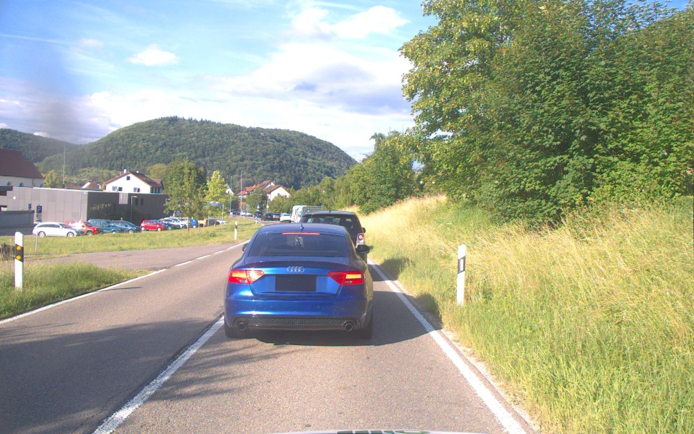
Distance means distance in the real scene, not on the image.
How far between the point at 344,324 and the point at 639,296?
3328mm

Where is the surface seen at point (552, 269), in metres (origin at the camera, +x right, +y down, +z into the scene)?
(3.49, 0.93, 10.17)

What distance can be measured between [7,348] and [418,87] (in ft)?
66.1

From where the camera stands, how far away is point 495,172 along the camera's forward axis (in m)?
17.5

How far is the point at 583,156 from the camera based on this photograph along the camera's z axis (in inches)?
640

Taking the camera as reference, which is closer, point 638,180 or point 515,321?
point 515,321

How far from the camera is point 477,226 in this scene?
861 inches

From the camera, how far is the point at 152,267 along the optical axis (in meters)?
17.4

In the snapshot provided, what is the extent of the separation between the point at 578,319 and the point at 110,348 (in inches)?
219

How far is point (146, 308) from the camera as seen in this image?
9.38 m

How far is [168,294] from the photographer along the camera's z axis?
10929mm

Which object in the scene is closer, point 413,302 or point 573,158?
point 413,302

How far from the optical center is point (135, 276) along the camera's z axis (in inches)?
554

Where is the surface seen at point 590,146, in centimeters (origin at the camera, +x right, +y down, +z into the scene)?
(694, -187, 1707)

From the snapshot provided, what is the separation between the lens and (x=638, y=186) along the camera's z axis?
49.3 ft

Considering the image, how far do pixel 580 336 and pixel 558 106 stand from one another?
435 inches

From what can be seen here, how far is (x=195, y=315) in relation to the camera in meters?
8.71

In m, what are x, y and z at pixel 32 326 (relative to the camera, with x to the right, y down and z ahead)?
(-4.20, 1.41, 7.67)

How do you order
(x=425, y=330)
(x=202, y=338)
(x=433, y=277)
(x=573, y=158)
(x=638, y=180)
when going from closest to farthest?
(x=202, y=338) → (x=425, y=330) → (x=433, y=277) → (x=638, y=180) → (x=573, y=158)

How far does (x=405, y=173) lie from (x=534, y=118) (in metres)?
40.3

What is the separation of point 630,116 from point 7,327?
51.2ft

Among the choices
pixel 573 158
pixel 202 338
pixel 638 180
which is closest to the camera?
pixel 202 338

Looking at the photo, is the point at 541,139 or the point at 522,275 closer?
the point at 522,275
